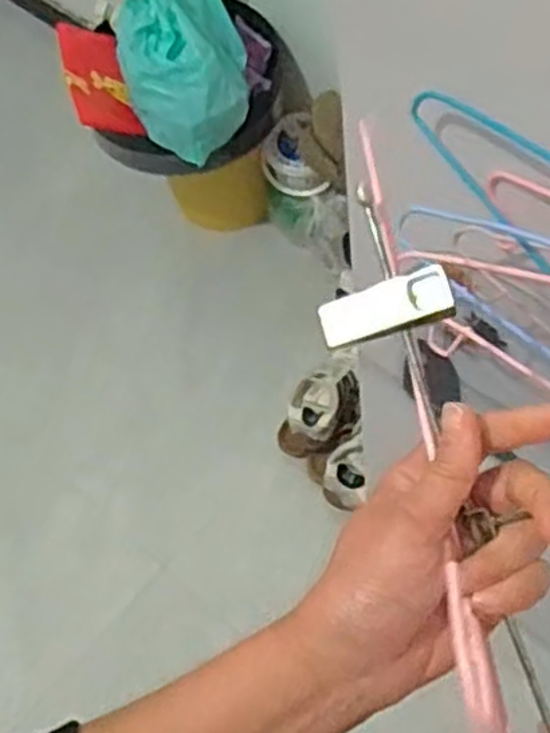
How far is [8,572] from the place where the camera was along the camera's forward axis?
1.66m

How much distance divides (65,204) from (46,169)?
0.12 m

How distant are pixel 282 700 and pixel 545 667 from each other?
1064 millimetres

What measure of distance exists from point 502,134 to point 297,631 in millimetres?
387

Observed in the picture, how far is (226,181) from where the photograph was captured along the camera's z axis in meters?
1.86

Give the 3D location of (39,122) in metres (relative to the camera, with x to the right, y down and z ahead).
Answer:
(-0.588, -0.611, 2.241)

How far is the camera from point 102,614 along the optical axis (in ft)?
5.27

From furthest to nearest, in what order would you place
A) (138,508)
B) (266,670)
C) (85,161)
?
(85,161), (138,508), (266,670)

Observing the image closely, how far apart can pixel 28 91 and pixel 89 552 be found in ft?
3.98

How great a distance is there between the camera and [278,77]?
1.63m

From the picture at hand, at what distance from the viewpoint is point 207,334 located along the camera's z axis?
5.877ft

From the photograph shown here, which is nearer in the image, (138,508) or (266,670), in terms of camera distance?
(266,670)

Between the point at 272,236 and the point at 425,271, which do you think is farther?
the point at 272,236

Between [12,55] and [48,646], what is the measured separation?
1.44 meters

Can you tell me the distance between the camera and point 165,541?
163.7 centimetres

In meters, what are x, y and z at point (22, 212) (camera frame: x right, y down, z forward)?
(-0.584, -0.355, 2.070)

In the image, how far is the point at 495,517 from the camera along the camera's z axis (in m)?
0.37

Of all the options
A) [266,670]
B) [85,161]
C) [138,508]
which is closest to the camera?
[266,670]

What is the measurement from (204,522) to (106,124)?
73.1 centimetres

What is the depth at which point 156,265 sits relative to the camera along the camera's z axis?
1874mm

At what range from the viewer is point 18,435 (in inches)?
68.76

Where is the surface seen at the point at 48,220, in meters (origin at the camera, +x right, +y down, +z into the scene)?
(-0.524, -0.338, 2.074)

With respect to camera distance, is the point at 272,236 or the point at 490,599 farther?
the point at 272,236
